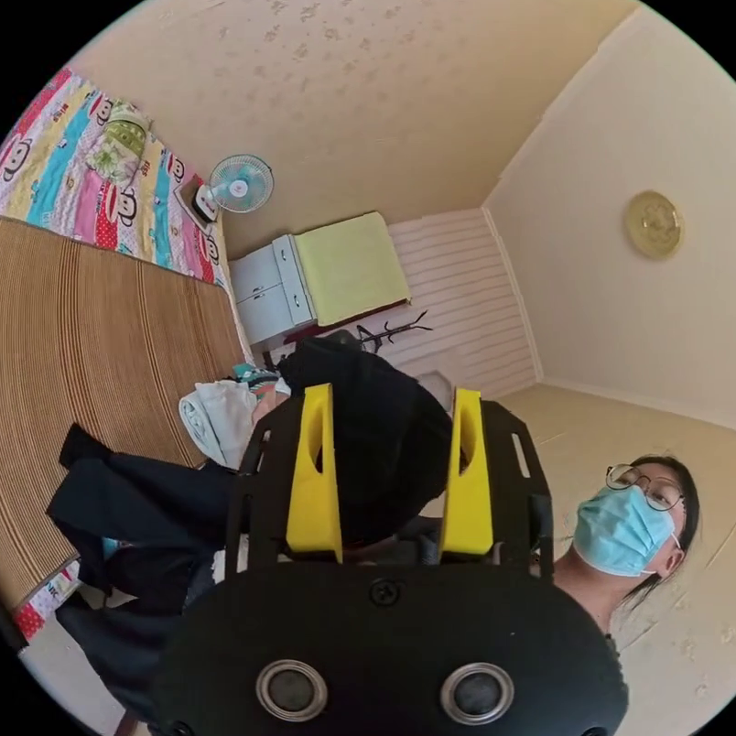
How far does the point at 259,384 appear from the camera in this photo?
4.107 ft

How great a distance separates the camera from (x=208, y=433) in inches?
37.17

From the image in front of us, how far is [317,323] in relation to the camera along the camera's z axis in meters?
2.45

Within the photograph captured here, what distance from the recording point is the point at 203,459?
0.95m

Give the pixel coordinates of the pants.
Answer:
(379, 442)

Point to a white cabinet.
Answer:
(265, 286)

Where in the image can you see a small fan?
(240,184)

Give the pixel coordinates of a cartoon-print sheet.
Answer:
(91, 180)
